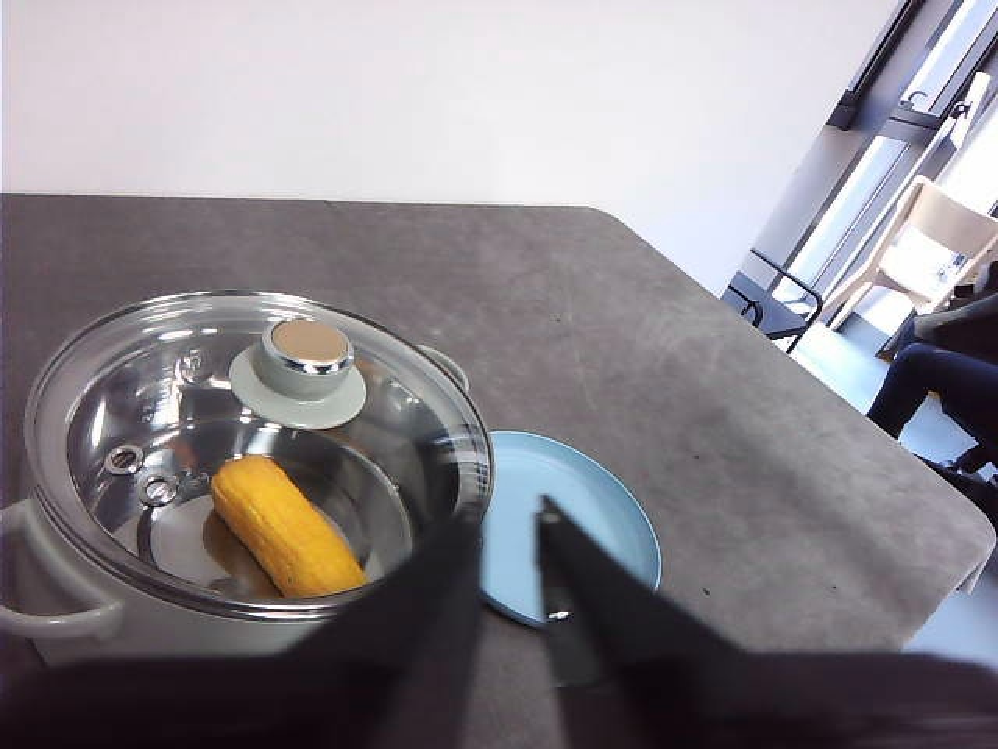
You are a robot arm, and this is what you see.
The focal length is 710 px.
What is the distance that the fingertips are from the corn at 284,526?
Answer:
300 millimetres
